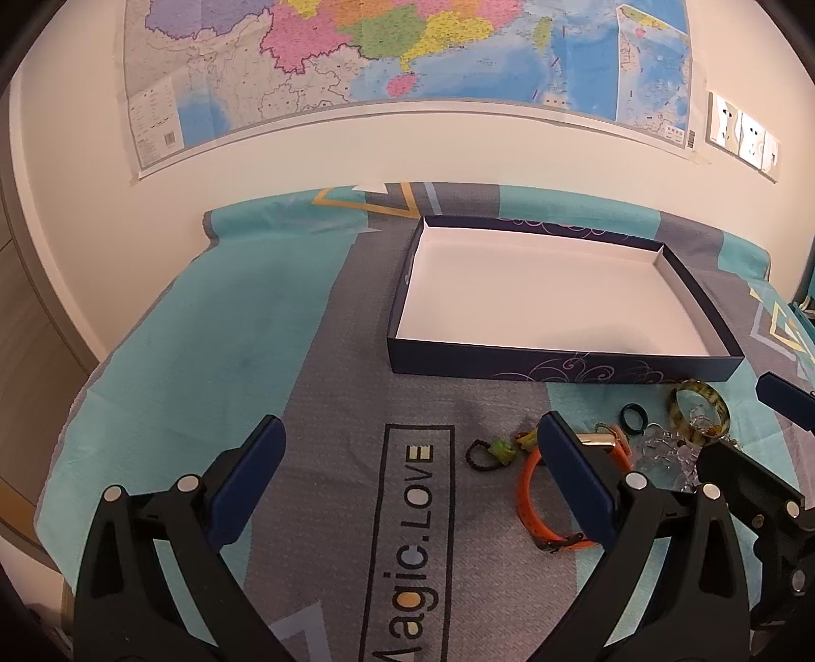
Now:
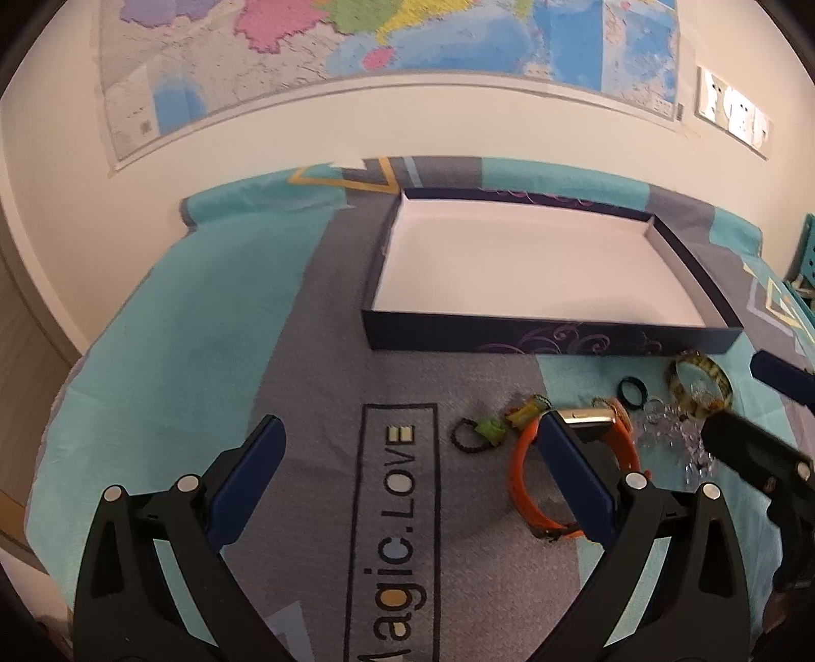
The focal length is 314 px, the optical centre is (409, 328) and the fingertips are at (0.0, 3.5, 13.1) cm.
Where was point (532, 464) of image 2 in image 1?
[538, 483]
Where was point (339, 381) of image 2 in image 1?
[363, 402]
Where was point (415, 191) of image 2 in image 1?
[435, 219]
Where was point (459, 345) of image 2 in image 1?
[475, 372]
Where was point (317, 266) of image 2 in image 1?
[341, 290]
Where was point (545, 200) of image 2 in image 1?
[559, 230]
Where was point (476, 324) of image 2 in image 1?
[492, 353]
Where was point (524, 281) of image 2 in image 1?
[536, 311]
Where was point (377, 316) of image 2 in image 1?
[400, 343]
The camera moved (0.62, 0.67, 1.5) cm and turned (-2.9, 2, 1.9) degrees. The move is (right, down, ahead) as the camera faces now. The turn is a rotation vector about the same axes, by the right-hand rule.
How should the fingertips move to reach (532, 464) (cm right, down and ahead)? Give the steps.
Match in image 1: (538, 483)
Lens distortion: too large to triangulate
Depth: about 13.4 cm
Right of the camera: about 6.0 cm
Down from the camera: about 6.7 cm
Offset = (right, down, depth) - fingertips = (6.0, 6.7, 13.4) - (0.0, 3.5, 13.1) = (6.0, 3.2, 0.3) cm
Would the fingertips close on that exact spot? no
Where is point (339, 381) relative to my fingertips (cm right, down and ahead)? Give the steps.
Match in image 1: (363, 402)
Lens distortion: small
With the camera's turn undone = (363, 402) rotated by (2.9, -2, -1.9) degrees = (355, 387)
Parallax in x = 355 - 339 = 16 px
Pixels from centre = 355 - 409 = -54 px
Depth = (focal length * move right - pixels from centre * move ahead) / parallax = (314 * 0.62 - (-54) * 1.5) / 16 = (194.68 - (-81)) / 16 = 275.68 / 16 = 17.2 cm
Right of the camera: about -4.0 cm
Down from the camera: about 3.0 cm
Offset = (right, down, depth) - fingertips = (-4.0, 3.0, 17.2) - (0.0, 3.5, 13.1) = (-4.0, -0.5, 4.1) cm
Would the fingertips close on that exact spot? no
